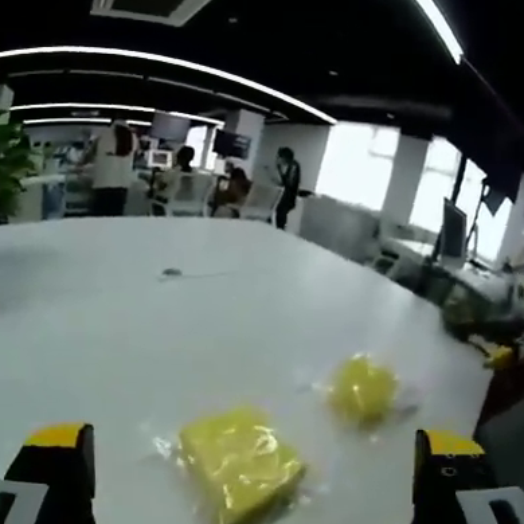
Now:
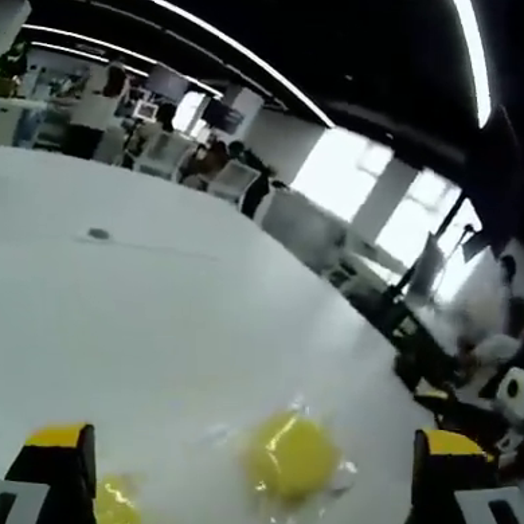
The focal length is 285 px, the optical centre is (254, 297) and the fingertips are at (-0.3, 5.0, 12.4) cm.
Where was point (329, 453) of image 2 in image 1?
[391, 379]
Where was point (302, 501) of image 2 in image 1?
[381, 421]
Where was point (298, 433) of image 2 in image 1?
[366, 371]
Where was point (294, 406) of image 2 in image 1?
[357, 356]
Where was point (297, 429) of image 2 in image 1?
[365, 369]
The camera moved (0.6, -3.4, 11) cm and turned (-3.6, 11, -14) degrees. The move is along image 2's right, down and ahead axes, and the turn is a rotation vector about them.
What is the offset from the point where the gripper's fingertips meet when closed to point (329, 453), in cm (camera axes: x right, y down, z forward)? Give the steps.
Match in image 1: (391, 379)
Lens distortion: too large to triangulate
Depth ~ 23.2 cm
Right of the camera ~ 7.0 cm
Down from the camera ~ 14.6 cm
Offset = (right, down, depth) - fingertips = (7.0, 14.6, 23.2) - (-0.3, 5.0, 12.4) = (7.3, 9.6, 10.8) cm
Between the fingers? no
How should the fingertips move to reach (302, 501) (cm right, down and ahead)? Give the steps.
Match in image 1: (381, 421)
Lens distortion: too large to triangulate
Depth ~ 21.5 cm
Right of the camera ~ 4.5 cm
Down from the camera ~ 19.2 cm
Offset = (right, down, depth) - fingertips = (4.5, 19.2, 21.5) - (-0.3, 5.0, 12.4) = (4.8, 14.2, 9.1) cm
Between the fingers? no
